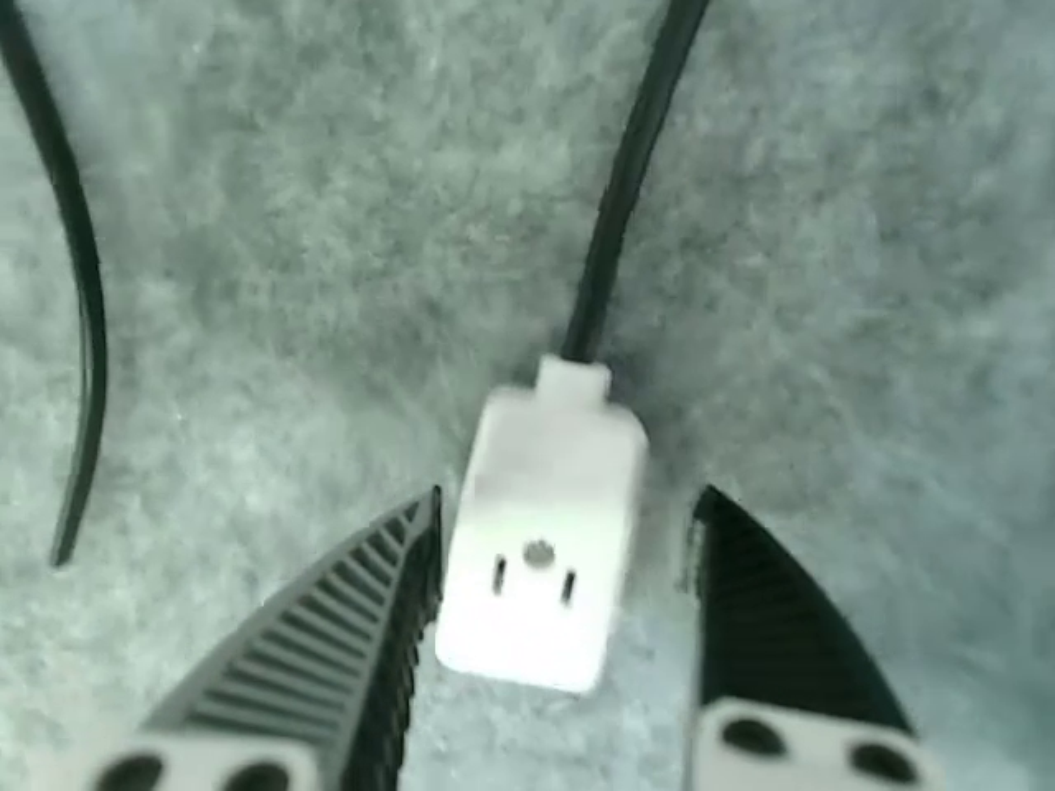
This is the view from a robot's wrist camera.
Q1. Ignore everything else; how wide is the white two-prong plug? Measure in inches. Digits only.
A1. 1.2

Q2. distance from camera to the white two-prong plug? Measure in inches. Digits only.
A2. 4.9

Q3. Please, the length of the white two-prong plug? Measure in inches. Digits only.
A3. 2.3

